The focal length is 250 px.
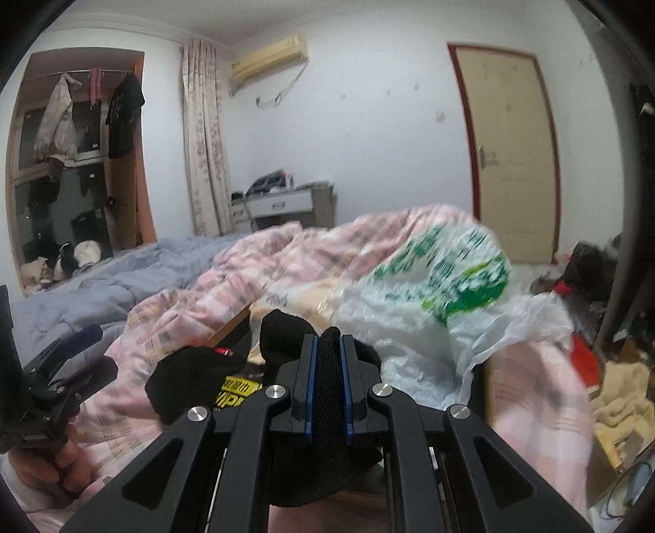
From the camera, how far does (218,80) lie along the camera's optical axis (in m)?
1.637

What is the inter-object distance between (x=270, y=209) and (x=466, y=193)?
166.5 centimetres

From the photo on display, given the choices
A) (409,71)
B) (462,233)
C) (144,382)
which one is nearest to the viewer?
(462,233)

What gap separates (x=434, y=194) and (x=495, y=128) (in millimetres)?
859

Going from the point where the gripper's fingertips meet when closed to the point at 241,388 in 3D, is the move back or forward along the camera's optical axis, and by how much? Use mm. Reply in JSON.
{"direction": "forward", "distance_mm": 53}

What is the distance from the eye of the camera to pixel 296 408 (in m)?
0.072

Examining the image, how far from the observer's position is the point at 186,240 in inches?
40.89

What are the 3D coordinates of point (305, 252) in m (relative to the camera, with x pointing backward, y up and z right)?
(-0.496, 0.056, -0.040)

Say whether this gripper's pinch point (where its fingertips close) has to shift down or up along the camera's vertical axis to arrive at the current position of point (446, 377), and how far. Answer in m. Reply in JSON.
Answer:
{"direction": "down", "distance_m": 0.026}

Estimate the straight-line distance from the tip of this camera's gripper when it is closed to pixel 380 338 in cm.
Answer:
6.0

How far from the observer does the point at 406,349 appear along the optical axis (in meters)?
0.161

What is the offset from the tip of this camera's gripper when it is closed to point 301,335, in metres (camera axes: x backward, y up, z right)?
(-0.013, 0.005, -0.015)

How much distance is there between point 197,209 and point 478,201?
2.301 metres

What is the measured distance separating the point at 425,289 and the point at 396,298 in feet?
0.091

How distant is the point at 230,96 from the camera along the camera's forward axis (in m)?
2.037

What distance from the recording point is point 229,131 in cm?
222.6

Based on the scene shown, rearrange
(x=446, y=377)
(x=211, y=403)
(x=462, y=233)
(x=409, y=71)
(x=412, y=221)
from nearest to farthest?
1. (x=446, y=377)
2. (x=211, y=403)
3. (x=462, y=233)
4. (x=412, y=221)
5. (x=409, y=71)

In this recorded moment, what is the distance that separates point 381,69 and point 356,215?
1418 millimetres

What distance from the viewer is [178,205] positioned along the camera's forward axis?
5.548ft

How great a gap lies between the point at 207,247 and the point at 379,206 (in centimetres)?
167.3

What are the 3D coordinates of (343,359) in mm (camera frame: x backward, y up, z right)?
(-98, -32, 7)

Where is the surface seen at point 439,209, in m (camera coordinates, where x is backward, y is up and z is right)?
(-0.683, 0.214, 0.338)

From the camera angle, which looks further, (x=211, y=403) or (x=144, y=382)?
(x=144, y=382)

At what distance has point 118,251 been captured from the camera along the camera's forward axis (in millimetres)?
1550

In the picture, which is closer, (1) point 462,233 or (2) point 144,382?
(1) point 462,233

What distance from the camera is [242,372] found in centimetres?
20.7

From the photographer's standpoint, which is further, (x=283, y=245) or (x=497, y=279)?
(x=283, y=245)
